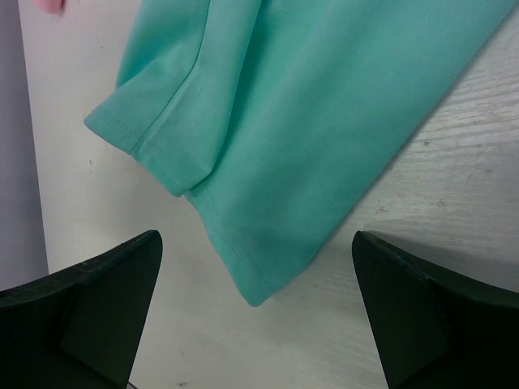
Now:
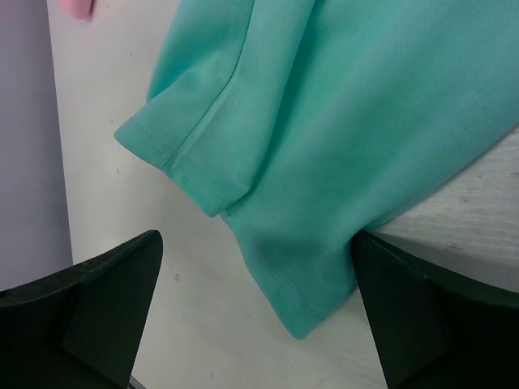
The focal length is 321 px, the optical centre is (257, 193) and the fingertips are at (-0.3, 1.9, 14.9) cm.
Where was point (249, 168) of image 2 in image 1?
[211, 151]
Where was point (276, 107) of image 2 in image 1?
[233, 92]
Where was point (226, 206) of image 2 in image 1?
[190, 186]
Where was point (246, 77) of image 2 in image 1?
[206, 66]
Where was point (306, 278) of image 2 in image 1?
[263, 252]
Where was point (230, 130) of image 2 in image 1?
[193, 115]
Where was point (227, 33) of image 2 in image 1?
[188, 25]
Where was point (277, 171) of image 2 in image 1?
[237, 152]
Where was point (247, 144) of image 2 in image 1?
[208, 128]
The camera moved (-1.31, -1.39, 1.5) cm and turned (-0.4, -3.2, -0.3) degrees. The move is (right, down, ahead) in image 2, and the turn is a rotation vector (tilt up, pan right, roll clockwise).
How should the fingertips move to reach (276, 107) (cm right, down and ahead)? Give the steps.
Match in image 1: (233, 92)
Lens distortion: small
Corrected for the turn = (233, 92) rotated by (0.4, 3.2, 0.3) degrees = (251, 90)
Disparity in x = 251 − 276 = -25 px
Pixels from centre = 251 − 257 = -6 px
Depth = (focal length × move right − pixels from centre × move ahead) ÷ disparity = (321 × (-1.31) − (-6) × 1.5) ÷ (-25) = (-420.51 − (-9)) ÷ (-25) = -411.51 ÷ (-25) = 16.5 cm
Right of the camera = (x − centre x) × depth ÷ focal length = (276 − 257) × 16.5 ÷ 321 = 1.0 cm
Down from the camera = (y − centre y) × depth ÷ focal length = (107 − 193) × 16.5 ÷ 321 = -4.4 cm
Offset = (right, down, depth) − fingertips = (1.0, -4.4, 16.5) − (-0.3, 1.9, 14.9) = (1.3, -6.3, 1.6) cm
Would the fingertips close on that exact spot? no
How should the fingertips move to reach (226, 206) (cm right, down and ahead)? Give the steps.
Match in image 1: (190, 186)
Lens distortion: small
Corrected for the turn = (190, 186) rotated by (0.4, 3.2, 0.3) degrees = (209, 184)
Disparity in y = 184 − 206 = -22 px
Pixels from centre = 184 − 193 = -9 px
Depth = (focal length × move down − pixels from centre × move ahead) ÷ disparity = (321 × (-1.39) − (-9) × 1.5) ÷ (-22) = (-446.19 − (-13.5)) ÷ (-22) = -432.69 ÷ (-22) = 19.7 cm
Right of the camera = (x − centre x) × depth ÷ focal length = (226 − 257) × 19.7 ÷ 321 = -1.9 cm
Down from the camera = (y − centre y) × depth ÷ focal length = (206 − 193) × 19.7 ÷ 321 = 0.8 cm
Offset = (right, down, depth) − fingertips = (-1.9, 0.8, 19.7) − (-0.3, 1.9, 14.9) = (-1.6, -1.1, 4.8) cm
Would the fingertips close on that exact spot? no
